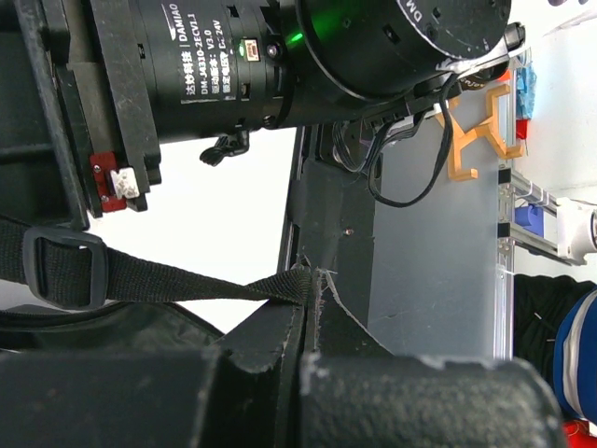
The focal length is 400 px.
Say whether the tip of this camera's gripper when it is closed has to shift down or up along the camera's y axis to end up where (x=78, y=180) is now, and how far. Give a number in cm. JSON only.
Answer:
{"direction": "up", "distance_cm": 3.2}

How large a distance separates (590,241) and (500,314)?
0.36 metres

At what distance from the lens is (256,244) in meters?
0.46

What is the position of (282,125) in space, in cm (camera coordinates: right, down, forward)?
(-0.7, -4.5, 18.6)

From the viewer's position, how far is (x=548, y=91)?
2290mm

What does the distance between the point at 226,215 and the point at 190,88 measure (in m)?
0.30

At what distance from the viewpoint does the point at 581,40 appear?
2.23 m

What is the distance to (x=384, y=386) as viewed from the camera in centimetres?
3.1

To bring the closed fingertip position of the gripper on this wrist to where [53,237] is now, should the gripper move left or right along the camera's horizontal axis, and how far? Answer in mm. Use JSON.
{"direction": "left", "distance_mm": 74}

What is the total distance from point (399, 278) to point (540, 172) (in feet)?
6.73

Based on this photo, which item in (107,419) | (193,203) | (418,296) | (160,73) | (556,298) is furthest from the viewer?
(556,298)

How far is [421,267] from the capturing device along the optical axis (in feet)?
2.11

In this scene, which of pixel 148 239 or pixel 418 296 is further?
pixel 418 296

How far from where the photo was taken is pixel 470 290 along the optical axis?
0.73 meters

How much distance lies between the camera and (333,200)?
0.54m

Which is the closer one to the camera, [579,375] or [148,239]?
[148,239]

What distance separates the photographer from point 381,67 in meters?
0.14

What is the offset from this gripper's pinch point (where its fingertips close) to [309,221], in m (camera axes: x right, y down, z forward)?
(0.009, -0.022, 0.360)

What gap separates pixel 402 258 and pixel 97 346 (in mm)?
428

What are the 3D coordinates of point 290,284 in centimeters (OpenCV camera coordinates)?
(-0.2, 1.8, 12.1)

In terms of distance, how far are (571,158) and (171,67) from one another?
8.299 feet

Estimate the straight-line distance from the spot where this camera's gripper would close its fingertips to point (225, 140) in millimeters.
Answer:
80

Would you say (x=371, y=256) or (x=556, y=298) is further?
(x=556, y=298)

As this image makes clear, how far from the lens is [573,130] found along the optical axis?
2149 millimetres

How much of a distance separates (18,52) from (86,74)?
1.7 centimetres

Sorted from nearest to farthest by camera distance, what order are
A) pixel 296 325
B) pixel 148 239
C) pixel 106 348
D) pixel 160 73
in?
1. pixel 296 325
2. pixel 160 73
3. pixel 106 348
4. pixel 148 239

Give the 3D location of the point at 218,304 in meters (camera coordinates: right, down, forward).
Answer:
(-0.082, 0.084, 0.425)
